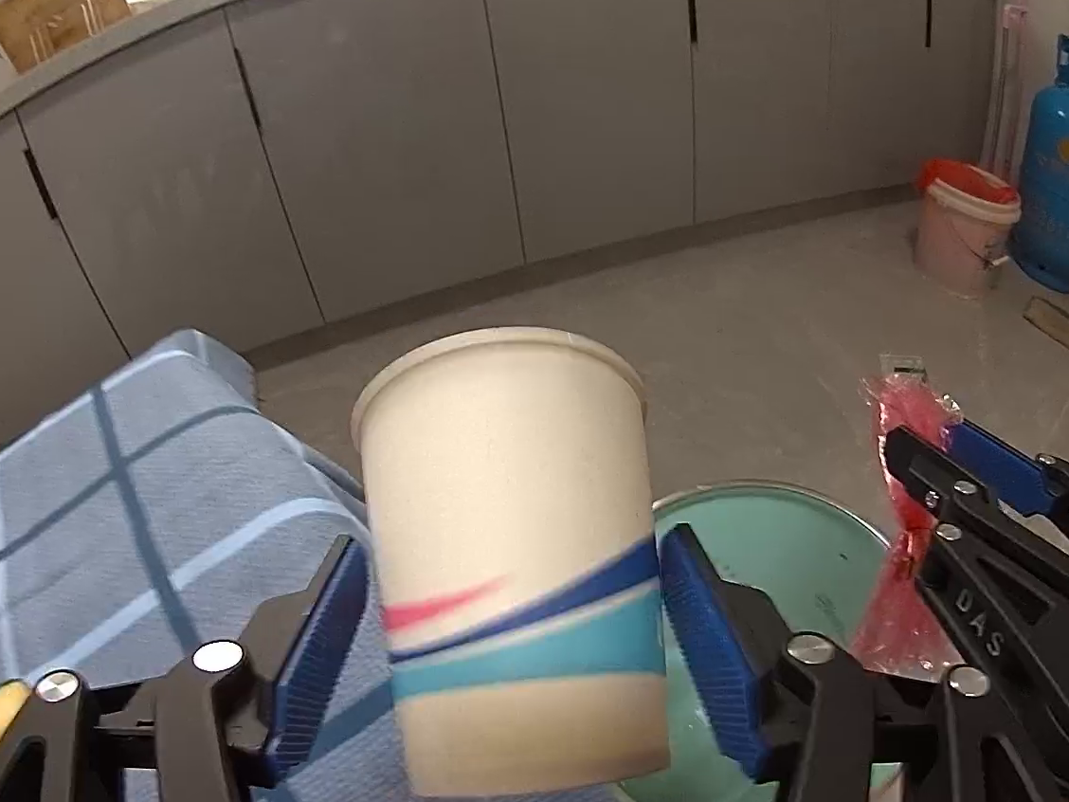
Work out how far the blue checked cloth at x=133, y=530 is from the camera's viewpoint.
1: 247mm
2: 146mm
1
I need the width of the paper cup at x=501, y=444.
1: 99mm
2: 52mm
3: 186mm
2
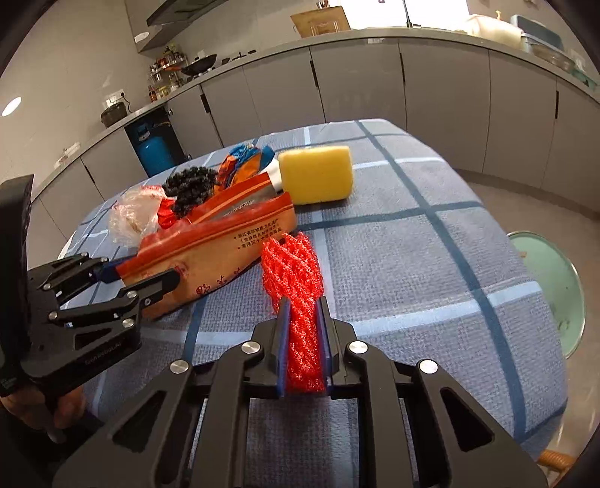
Work out how far the yellow sponge block at x=315, y=175 is from the camera's viewpoint.
1: 394mm
2: 1401mm
3: 743mm
4: 209mm
4
I need the width of the yellow sponge block at x=315, y=175.
1: 68mm
2: 585mm
3: 139mm
4: 286mm
1
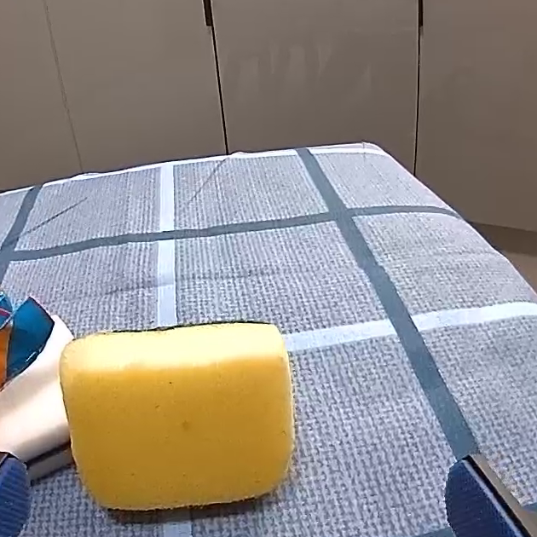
Work out how far the yellow sponge at x=179, y=417 is from the camera's viewpoint.
1: 80mm
2: 148mm
3: 276mm
2
I need the width of the yellow sponge at x=179, y=417.
1: 199mm
2: 67mm
3: 39mm
4: 115mm
2
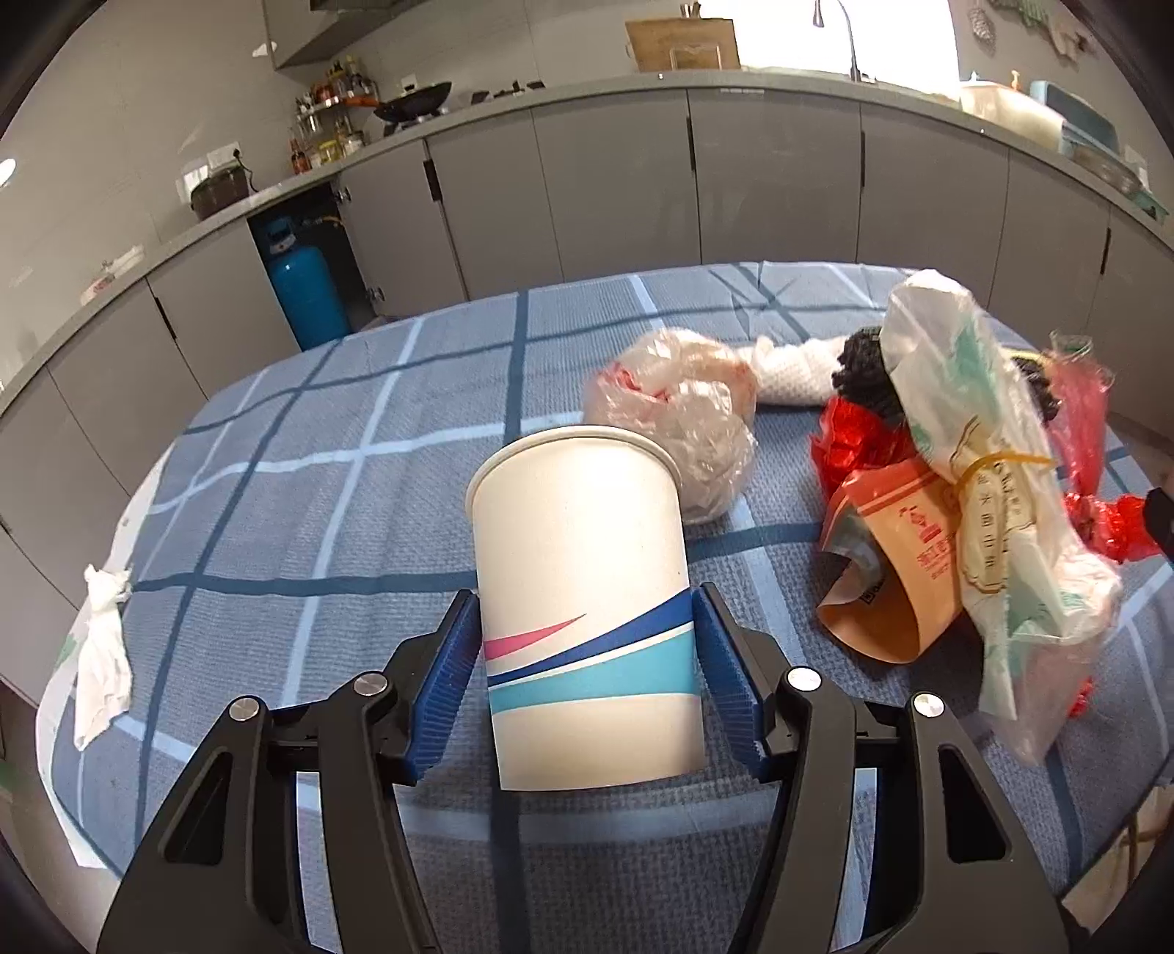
Work out how far the blue checked cloth at x=303, y=538 is from the camera's viewpoint.
1: 373mm
2: 223mm
3: 624mm
2
